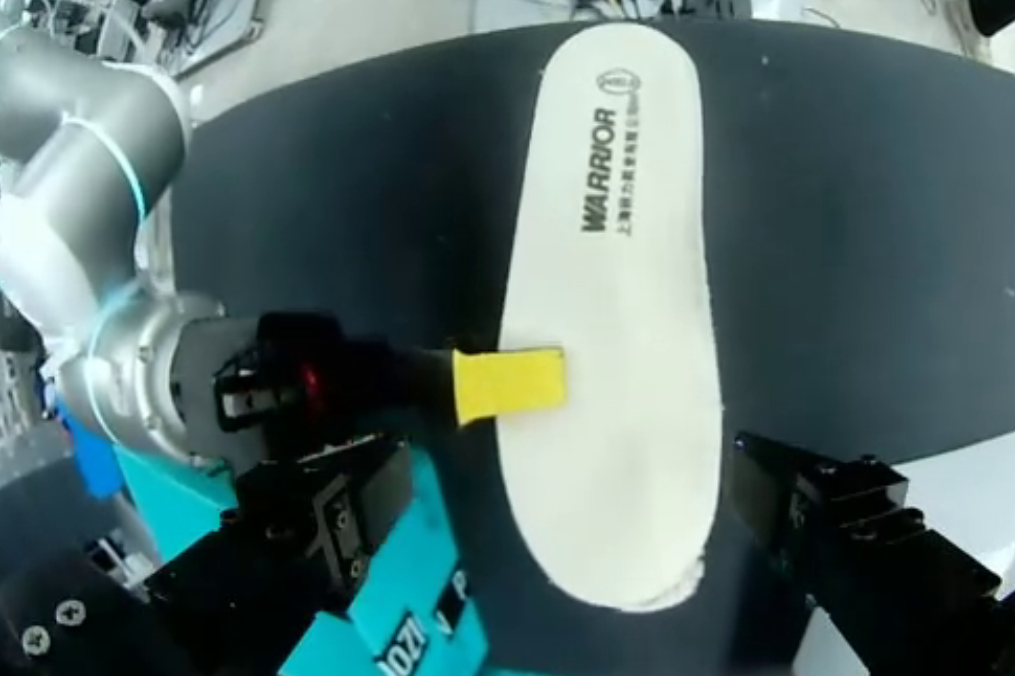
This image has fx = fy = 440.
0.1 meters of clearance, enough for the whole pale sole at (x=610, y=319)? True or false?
True
